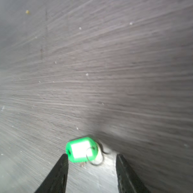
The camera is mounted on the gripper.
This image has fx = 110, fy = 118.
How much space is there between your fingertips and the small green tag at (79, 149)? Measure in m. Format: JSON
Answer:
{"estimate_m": 0.023}
